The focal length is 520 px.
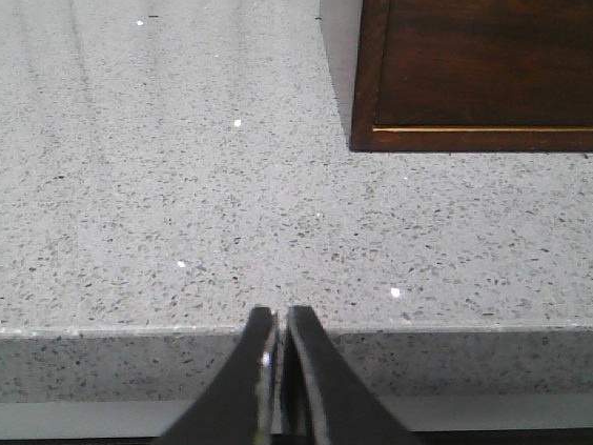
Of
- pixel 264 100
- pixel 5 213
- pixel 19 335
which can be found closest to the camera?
pixel 19 335

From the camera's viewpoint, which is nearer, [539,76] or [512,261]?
[512,261]

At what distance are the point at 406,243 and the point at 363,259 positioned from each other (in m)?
0.02

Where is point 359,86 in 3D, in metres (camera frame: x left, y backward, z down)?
(-0.032, -0.263, -0.069)

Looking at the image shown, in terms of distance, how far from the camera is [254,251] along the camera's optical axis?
0.22m

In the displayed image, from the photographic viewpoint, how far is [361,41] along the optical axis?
9.71 inches

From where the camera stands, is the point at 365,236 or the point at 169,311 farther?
the point at 365,236

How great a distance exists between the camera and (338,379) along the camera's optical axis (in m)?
0.09

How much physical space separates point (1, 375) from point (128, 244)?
0.07 metres

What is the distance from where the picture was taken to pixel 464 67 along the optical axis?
0.839ft

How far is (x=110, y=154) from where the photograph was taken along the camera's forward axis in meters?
0.28

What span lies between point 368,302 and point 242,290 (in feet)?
0.16

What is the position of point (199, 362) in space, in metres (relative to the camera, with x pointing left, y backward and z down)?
(0.035, -0.191, 0.051)

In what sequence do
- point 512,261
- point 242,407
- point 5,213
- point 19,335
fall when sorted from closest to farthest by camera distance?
point 242,407 → point 19,335 → point 512,261 → point 5,213

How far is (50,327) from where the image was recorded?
186 millimetres

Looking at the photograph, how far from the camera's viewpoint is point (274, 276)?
208mm

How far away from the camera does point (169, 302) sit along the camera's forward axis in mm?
196

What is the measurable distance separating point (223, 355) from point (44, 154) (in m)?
0.17

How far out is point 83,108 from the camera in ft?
1.08

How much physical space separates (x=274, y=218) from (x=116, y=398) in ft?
0.32

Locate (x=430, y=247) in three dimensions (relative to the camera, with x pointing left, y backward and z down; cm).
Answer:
(-5.7, -22.3, 1.1)

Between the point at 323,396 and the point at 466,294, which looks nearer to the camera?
the point at 323,396

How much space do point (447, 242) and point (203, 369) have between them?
11.3cm
